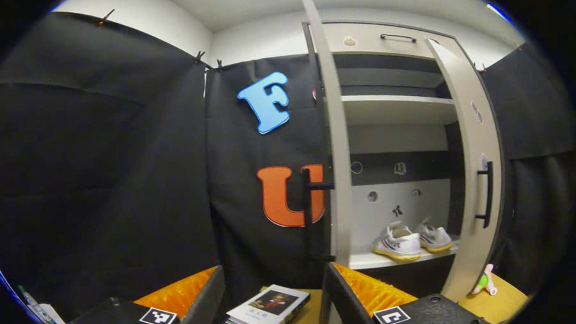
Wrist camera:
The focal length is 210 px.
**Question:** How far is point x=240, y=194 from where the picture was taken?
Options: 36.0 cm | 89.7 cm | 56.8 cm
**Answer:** 89.7 cm

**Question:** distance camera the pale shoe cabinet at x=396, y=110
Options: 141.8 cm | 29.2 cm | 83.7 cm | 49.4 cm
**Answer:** 49.4 cm

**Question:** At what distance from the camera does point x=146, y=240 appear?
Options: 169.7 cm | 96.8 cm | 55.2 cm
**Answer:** 55.2 cm

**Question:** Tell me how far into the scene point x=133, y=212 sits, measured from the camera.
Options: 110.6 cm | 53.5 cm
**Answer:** 53.5 cm

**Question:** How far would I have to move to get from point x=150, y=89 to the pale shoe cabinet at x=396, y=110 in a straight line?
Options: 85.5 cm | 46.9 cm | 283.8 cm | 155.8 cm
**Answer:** 85.5 cm

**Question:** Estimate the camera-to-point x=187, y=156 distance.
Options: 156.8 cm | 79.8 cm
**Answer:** 79.8 cm

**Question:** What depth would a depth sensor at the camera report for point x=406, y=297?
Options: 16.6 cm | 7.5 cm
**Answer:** 7.5 cm

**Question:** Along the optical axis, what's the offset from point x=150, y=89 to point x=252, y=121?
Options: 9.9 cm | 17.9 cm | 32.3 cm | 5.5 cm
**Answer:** 32.3 cm

